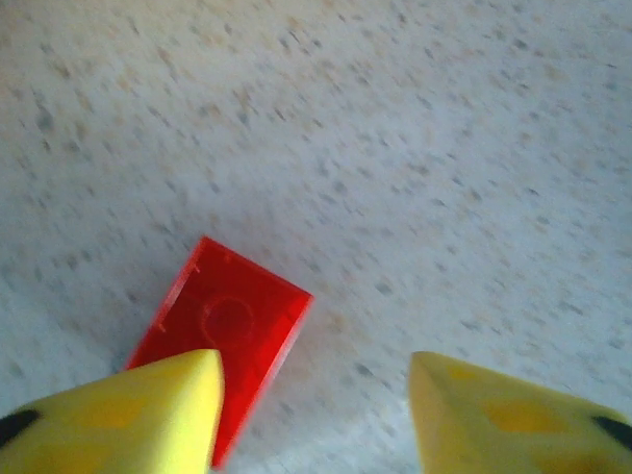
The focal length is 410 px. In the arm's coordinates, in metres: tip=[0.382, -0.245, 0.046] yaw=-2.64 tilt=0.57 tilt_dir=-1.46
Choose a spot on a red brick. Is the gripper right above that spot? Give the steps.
Red brick: at (225, 323)
Going straight down, the gripper lands at: (290, 340)
Error right in the image ~ -0.020 m
Error up in the image ~ 0.011 m
Image right, in the arm's axes = (cos(yaw), sin(yaw)) = (cos(-2.64), sin(-2.64)) = (-0.877, -0.481)
Image up, in the arm's axes = (-sin(yaw), cos(yaw)) = (0.481, -0.877)
Move = error right * image right + error up * image up = -0.020 * (-0.877, -0.481) + 0.011 * (0.481, -0.877) = (0.023, 0.000) m
Target = tip + move = (0.382, -0.245) + (0.023, 0.000) = (0.405, -0.245) m
Distance to move = sqrt(0.023**2 + 0.000**2) = 0.023 m
Lined up (within 0.02 m)? 0.023 >= 0.02, so no
